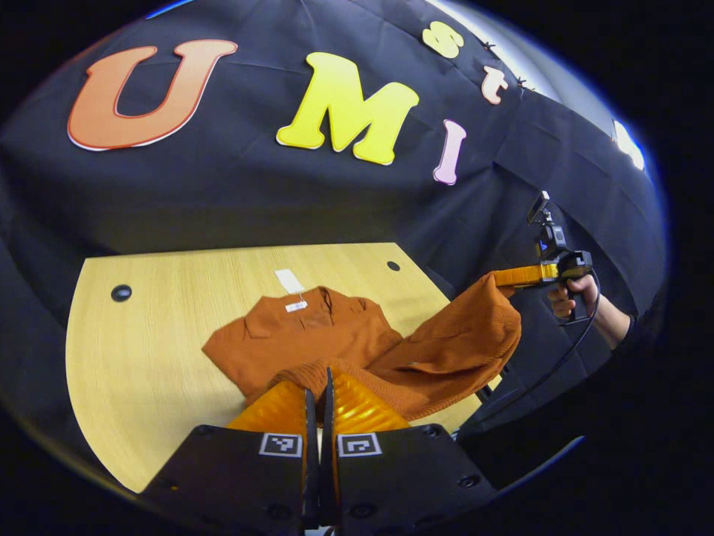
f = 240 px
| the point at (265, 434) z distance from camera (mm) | 58 |
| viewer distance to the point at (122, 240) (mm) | 346 |
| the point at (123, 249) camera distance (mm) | 365 |
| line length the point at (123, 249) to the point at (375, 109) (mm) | 730 |
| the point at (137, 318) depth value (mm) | 311 |
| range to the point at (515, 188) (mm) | 914 |
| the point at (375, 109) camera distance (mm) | 453 |
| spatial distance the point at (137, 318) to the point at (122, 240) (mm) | 227 |
